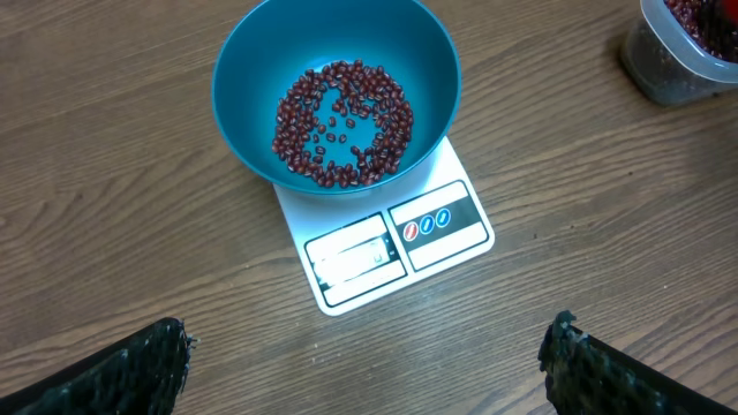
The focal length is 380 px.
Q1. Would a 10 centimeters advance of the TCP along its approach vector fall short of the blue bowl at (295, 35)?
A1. Yep.

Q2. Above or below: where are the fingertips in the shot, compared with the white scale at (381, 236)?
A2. Below.

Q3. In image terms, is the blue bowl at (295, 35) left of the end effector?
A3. Yep.

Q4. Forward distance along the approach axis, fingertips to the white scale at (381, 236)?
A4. 190 millimeters.

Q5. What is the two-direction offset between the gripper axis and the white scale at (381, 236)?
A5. 9 millimeters right; 81 millimeters down.

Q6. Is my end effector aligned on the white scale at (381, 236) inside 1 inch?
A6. Nope.

